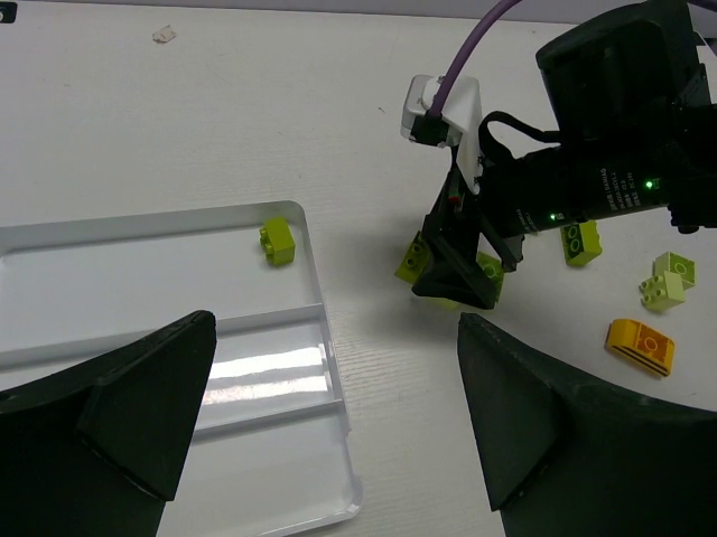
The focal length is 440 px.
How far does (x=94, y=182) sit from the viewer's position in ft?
1.355

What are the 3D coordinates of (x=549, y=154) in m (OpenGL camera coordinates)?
(0.134, 0.079, -0.293)

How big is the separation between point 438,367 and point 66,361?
30.9 centimetres

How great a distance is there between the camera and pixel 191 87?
0.480 m

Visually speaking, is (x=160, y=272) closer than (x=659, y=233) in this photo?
Yes

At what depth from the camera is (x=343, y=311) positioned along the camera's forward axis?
0.404 m

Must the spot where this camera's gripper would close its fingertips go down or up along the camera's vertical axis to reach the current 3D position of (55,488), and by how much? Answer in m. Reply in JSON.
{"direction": "down", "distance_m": 0.018}

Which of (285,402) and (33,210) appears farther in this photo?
(33,210)

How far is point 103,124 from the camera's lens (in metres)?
0.442

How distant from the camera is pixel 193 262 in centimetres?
39.7

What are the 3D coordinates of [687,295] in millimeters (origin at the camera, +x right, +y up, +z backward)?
(374, -26, -482)

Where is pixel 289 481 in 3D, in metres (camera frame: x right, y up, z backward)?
(-0.046, -0.161, -0.337)

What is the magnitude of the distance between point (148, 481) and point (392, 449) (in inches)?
11.38

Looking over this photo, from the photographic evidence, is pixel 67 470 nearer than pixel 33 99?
Yes

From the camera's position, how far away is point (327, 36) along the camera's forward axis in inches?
21.73

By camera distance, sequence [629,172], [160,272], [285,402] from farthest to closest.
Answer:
[160,272] → [285,402] → [629,172]

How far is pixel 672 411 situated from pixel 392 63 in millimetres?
564

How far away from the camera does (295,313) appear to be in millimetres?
383

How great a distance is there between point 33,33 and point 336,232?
0.400 m

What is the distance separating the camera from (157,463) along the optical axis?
0.107 meters

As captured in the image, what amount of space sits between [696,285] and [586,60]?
0.382 metres

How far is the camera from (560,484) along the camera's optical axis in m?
0.077

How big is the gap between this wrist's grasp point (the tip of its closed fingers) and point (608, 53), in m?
0.217

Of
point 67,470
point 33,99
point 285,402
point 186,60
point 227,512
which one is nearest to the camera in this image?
point 67,470

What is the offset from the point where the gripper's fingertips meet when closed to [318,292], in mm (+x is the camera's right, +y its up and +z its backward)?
(-22, -1, -241)

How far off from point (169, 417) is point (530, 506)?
0.288 feet

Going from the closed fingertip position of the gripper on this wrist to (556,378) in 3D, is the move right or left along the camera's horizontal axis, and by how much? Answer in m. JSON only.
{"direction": "right", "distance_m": 0.047}
